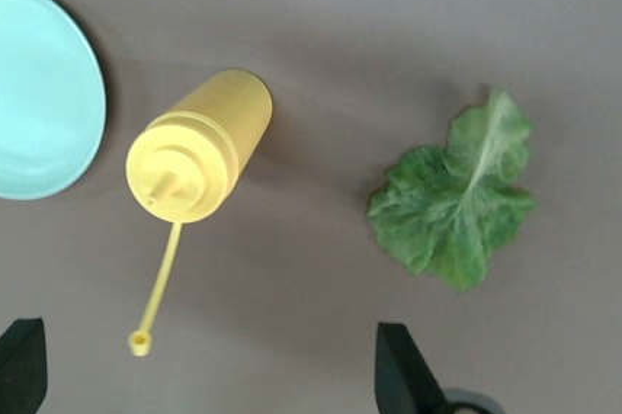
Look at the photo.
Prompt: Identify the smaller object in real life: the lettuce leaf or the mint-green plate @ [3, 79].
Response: lettuce leaf

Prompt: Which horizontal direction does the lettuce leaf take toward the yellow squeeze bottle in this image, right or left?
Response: left

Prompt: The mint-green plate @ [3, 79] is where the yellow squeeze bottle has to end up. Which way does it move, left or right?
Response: left

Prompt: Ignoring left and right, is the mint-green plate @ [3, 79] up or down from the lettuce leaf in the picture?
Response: up

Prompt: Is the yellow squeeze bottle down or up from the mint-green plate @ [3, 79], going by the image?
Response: down

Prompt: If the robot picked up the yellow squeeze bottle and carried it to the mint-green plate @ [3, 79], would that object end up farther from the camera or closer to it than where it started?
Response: farther

